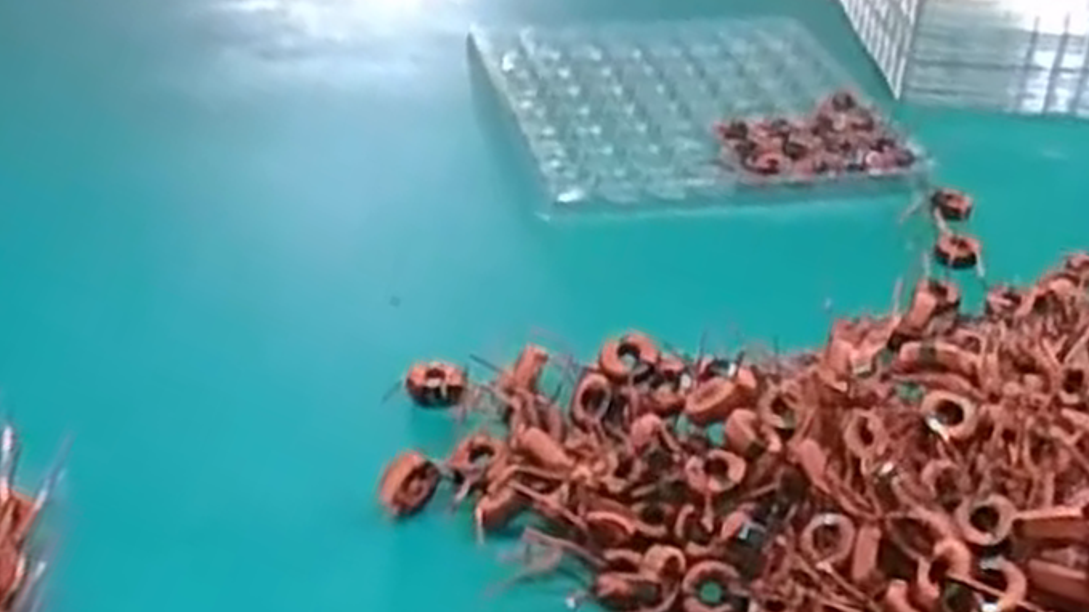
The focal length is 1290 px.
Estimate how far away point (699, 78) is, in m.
0.973
